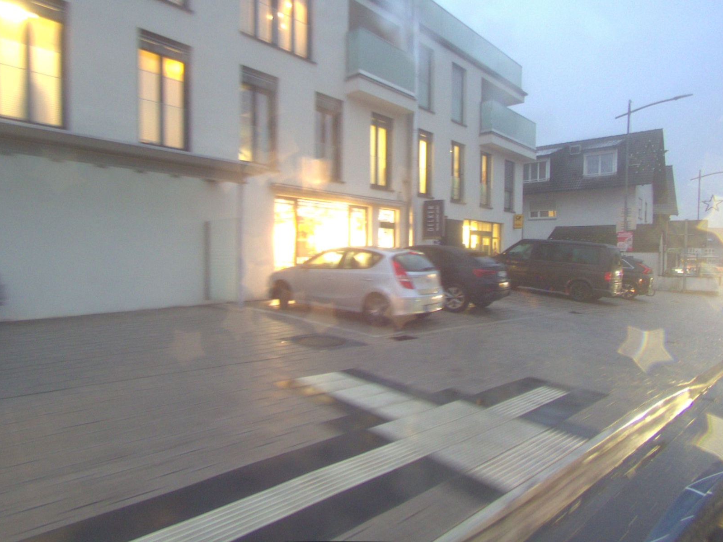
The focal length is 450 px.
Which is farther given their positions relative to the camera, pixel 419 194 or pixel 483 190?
pixel 483 190

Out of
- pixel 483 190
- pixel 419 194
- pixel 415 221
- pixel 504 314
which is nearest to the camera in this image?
pixel 504 314

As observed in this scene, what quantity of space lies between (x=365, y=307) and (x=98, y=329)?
464 centimetres

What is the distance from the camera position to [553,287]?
16069 millimetres

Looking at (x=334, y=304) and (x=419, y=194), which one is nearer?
(x=334, y=304)

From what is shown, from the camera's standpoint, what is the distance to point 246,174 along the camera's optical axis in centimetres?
955

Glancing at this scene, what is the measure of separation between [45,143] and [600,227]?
103ft

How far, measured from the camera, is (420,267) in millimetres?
8399

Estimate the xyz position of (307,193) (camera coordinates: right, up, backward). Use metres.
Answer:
(-1.55, 2.16, -12.80)

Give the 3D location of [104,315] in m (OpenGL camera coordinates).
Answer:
(-5.10, -0.85, -8.66)

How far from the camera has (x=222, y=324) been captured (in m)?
7.87

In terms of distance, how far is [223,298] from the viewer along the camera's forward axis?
1074cm

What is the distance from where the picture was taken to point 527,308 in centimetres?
1211

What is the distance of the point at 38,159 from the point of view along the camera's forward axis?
313 inches

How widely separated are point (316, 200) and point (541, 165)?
2530 cm

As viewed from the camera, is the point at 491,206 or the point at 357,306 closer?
the point at 357,306

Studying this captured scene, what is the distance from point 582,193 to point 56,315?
3217 centimetres

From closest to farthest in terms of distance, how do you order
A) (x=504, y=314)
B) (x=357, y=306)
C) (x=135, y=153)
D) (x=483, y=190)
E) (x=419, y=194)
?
(x=135, y=153), (x=357, y=306), (x=504, y=314), (x=419, y=194), (x=483, y=190)

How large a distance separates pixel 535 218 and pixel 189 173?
1184 inches

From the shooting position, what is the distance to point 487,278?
10589 millimetres

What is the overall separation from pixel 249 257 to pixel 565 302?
956 cm

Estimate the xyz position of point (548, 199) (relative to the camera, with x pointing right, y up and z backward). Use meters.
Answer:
(13.54, 4.97, -33.24)

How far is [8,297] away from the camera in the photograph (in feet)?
25.2
